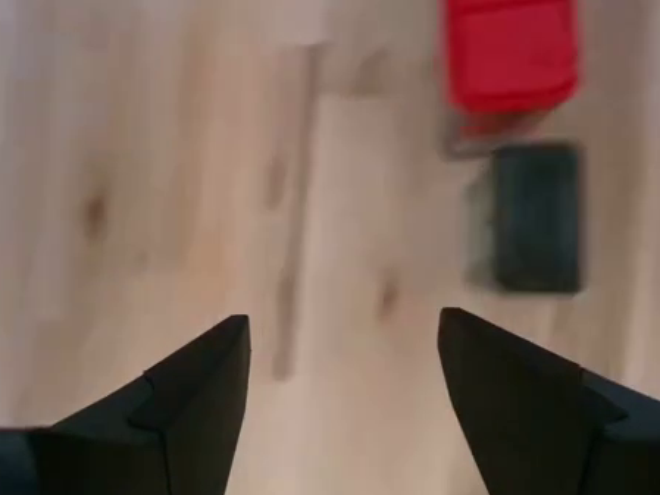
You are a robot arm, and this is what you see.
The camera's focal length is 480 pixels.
Q: Can you measure point column 55, row 335 to point column 396, row 304? Use inches.
A: 8.5
Q: distance camera point column 396, row 304
Use inches.
A: 10.5
Q: Along the viewing direction, how far away is point column 193, row 241? Use inches.
A: 11.2
Q: How far is point column 193, row 241 to point column 363, row 244? Use inches.
A: 4.0
Q: whether point column 18, row 138 is farther from the viewer than point column 653, row 389
(Y/N)
A: Y
Q: Compute the norm of the vector from point column 653, row 389 to point column 108, row 80. Use inches.
A: 14.1
